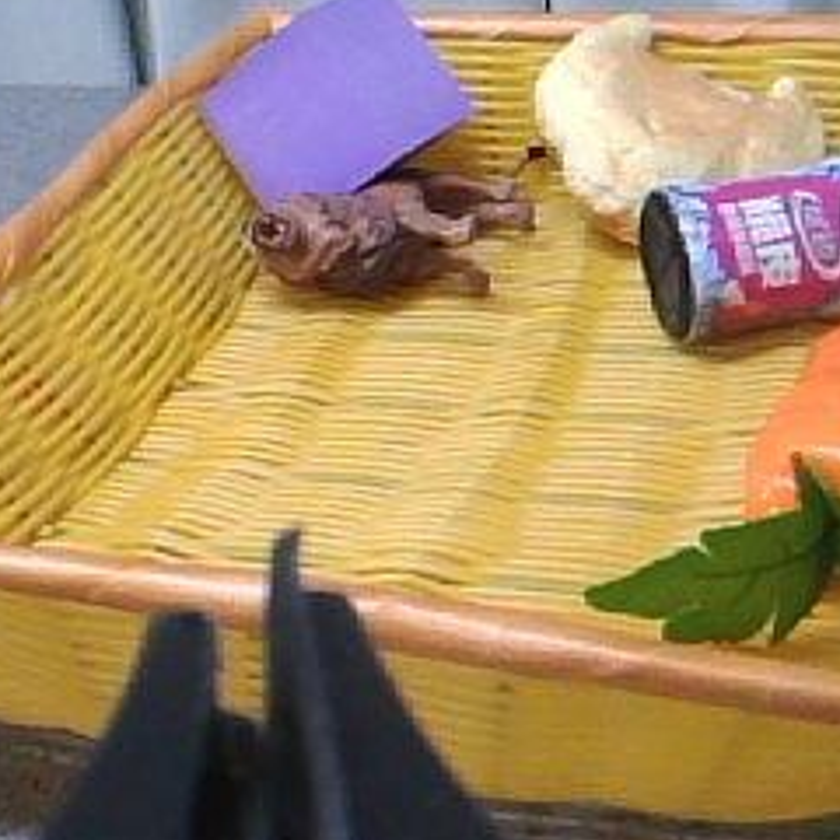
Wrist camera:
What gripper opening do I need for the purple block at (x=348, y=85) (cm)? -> 8.0 cm
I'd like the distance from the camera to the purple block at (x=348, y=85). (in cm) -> 58.2 cm
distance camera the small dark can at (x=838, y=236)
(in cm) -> 50.3 cm
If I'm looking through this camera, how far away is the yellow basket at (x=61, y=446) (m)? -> 0.473 m
